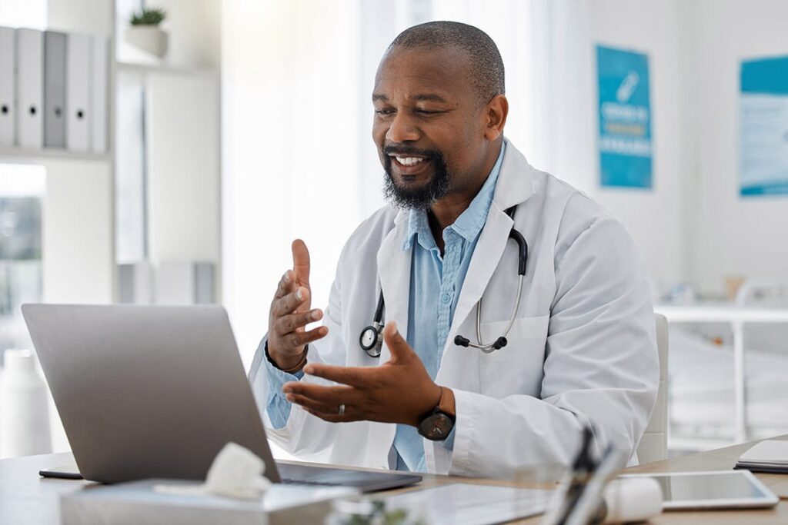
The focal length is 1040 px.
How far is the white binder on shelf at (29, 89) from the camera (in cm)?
244.5
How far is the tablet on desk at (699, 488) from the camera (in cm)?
111.8
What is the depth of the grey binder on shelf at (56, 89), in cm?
249.6
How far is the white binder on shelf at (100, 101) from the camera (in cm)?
257.6
